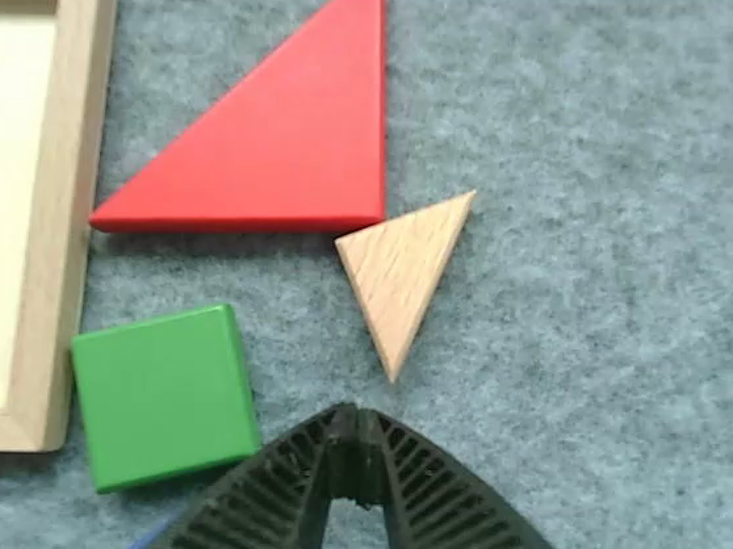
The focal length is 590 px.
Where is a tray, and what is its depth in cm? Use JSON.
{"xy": [62, 227], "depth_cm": 13.4}
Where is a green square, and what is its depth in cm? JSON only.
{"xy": [163, 392], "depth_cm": 12.8}
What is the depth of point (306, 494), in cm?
9.5
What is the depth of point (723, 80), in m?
0.150
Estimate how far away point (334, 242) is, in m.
0.143
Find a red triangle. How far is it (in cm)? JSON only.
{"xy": [285, 143], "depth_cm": 13.7}
